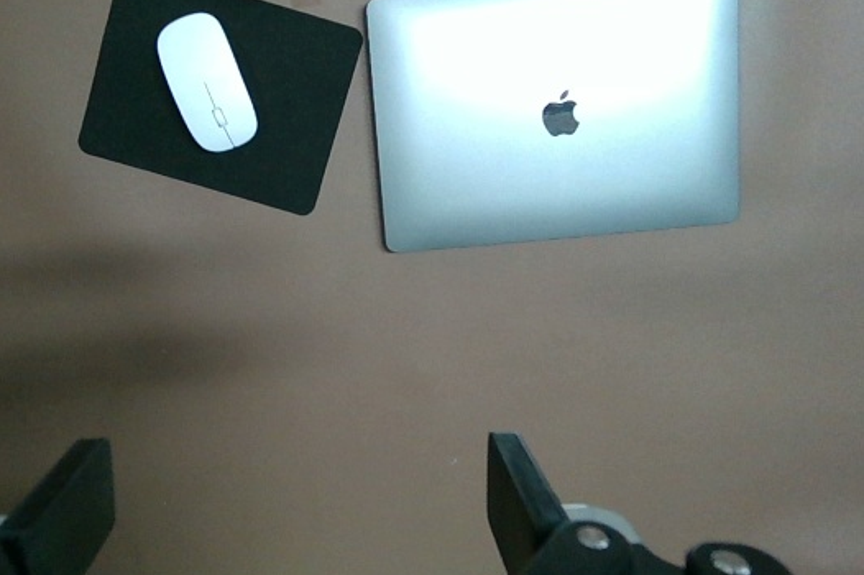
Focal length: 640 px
where's the laptop from the tool tip, lateral vertical and depth
Give it in meters. Answer in a sentence.
Answer: The laptop is 0.179 meters to the right, 0.111 meters up and 0.373 meters forward.
